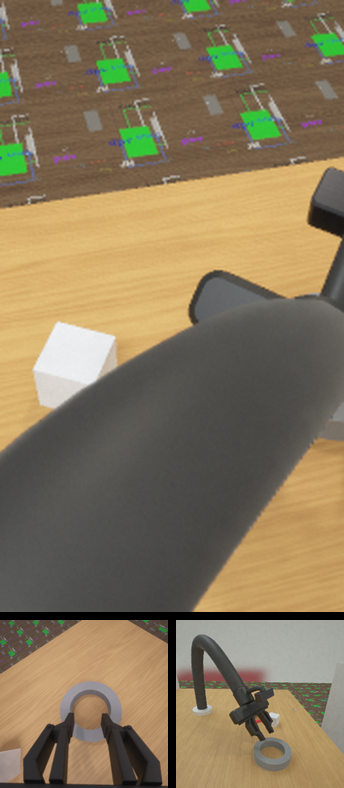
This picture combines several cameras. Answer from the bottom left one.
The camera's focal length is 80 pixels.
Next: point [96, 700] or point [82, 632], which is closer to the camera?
Point [96, 700]
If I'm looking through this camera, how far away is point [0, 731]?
17.4 centimeters
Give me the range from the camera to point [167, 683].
18.3 centimeters
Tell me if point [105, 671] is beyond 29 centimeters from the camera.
No
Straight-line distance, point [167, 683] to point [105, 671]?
13.6 centimeters
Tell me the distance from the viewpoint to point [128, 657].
20.8 centimeters
